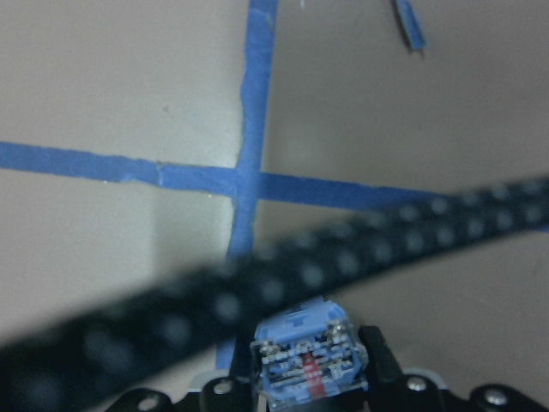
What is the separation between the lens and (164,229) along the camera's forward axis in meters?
0.152

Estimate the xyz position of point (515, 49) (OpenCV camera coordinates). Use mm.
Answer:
(82, -55, 136)

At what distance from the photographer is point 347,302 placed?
6.04 inches

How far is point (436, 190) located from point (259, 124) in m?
0.069

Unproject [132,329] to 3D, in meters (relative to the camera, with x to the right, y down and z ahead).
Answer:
(-0.047, 0.040, 0.130)

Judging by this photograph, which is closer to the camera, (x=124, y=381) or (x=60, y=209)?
(x=124, y=381)

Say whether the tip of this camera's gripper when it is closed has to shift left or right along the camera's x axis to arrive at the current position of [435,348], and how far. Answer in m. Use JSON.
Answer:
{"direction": "right", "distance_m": 0.049}

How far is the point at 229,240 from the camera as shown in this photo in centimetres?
15.1

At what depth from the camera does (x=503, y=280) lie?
0.150 m

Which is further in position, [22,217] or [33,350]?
[22,217]

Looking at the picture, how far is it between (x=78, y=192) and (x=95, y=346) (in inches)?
2.34

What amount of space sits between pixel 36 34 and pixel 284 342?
0.457 feet

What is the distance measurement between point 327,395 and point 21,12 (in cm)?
16.8

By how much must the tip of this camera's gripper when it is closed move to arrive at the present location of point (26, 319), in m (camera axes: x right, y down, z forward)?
(-0.114, -0.012, 0.000)

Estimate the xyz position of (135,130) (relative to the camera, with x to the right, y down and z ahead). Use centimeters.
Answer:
(-5.2, -2.8, 14.6)

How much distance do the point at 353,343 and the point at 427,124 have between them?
81mm

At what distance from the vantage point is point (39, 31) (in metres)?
0.142

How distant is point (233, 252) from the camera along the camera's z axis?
0.498ft

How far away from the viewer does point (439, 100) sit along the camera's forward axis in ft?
0.460

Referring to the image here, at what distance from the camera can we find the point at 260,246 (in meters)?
0.151

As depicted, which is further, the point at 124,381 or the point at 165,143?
the point at 165,143

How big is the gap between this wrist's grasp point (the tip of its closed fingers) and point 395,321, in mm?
36

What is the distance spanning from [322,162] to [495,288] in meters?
0.081

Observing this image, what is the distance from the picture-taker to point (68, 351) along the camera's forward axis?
0.396 feet
